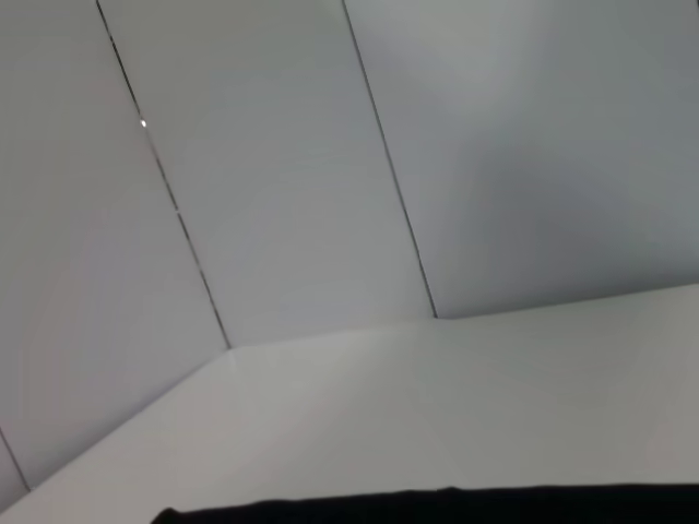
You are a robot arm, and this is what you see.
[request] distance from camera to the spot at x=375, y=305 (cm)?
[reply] It's about 99.2 cm away.
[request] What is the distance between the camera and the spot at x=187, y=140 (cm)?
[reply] The spot at x=187, y=140 sits about 103.7 cm away.
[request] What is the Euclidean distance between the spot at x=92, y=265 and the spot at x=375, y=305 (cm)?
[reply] I'd say 41.6 cm.
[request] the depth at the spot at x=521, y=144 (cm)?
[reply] 82.5 cm or so.
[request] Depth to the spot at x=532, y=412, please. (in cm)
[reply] I'd estimate 61.9 cm.
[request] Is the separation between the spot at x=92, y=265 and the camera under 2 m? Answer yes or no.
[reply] yes
